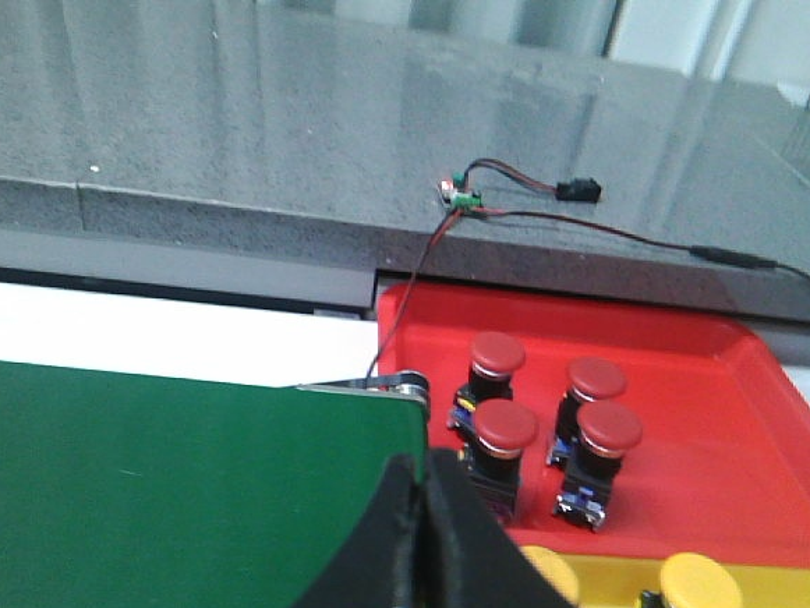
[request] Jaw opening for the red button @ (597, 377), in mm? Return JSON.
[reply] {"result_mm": 35}
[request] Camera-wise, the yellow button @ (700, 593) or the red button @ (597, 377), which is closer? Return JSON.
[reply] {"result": "yellow button"}
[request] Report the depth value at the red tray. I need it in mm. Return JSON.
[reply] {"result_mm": 488}
